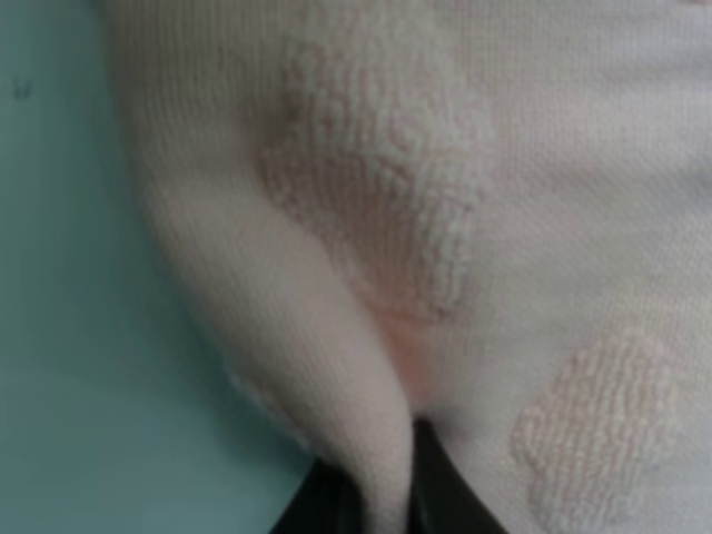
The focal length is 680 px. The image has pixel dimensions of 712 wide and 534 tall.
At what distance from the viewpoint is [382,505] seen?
9.1 centimetres

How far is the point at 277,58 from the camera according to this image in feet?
0.290

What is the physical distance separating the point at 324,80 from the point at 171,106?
2.1cm

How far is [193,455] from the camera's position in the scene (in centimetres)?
11.4

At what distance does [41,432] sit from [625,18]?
0.108m

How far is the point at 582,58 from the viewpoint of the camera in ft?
0.300

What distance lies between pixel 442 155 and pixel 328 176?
0.016 metres

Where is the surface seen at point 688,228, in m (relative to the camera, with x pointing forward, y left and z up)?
(0.101, -0.049, 0.006)

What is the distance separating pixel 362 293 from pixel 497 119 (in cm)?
3.1

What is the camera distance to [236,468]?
11.5 cm

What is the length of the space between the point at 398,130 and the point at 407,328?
0.030m

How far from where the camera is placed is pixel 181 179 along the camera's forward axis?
0.094 m

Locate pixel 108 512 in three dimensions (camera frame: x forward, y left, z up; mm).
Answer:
(116, 42, -41)

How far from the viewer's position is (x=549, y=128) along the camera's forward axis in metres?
0.093

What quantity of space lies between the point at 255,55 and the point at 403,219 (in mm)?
29

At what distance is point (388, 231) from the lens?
96mm

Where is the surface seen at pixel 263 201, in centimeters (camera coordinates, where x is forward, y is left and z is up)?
(9.5, 1.3, 1.0)

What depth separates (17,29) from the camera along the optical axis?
94 millimetres
